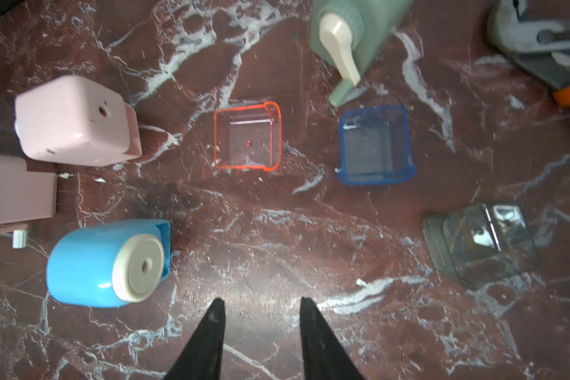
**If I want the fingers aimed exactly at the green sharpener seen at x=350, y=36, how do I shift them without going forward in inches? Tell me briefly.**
Translate 2.3 inches to the right and 4.3 inches up.

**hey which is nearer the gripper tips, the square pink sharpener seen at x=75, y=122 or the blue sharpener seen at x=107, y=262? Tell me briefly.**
The blue sharpener.

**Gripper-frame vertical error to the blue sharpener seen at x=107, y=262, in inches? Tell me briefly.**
Go 1.0 inches down.

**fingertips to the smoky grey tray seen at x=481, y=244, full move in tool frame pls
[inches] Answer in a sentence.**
Shift 7.5 inches to the right, 1.4 inches down and 3.3 inches forward.

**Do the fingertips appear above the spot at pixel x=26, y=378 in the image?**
Yes.

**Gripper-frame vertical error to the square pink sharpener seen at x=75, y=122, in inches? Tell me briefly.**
It's 2.2 inches up in the gripper's frame.

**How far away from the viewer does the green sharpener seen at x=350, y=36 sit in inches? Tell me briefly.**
Around 5.7 inches.

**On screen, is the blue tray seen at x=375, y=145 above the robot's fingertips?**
Yes.

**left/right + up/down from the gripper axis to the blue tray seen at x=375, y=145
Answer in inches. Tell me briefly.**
Shift 4.1 inches to the right and 1.2 inches up.

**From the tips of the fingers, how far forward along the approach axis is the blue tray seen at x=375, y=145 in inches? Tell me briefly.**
5.2 inches more.

